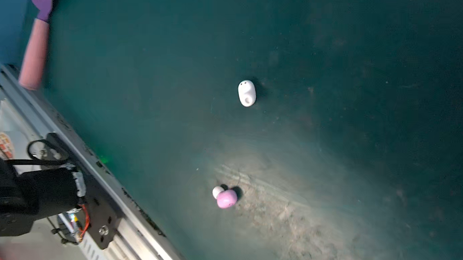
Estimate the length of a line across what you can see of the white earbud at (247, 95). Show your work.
Physical size: about 2.3 cm
Edge pixels: (245, 80), (249, 106)
Apparent size = sqrt((249 - 245)^2 + (106 - 80)^2) = 26 px
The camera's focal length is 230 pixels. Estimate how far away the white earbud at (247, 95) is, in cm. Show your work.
Depth = focal length * physical size / apparent size = 230 * 2.3 / 26 = 20.3 cm
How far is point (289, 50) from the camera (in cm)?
19.7
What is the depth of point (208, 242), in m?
0.251
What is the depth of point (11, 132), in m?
0.439
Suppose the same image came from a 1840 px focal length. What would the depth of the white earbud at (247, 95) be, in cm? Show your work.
Depth = focal length * physical size / apparent size = 1840 * 2.3 / 26 = 162.8 cm
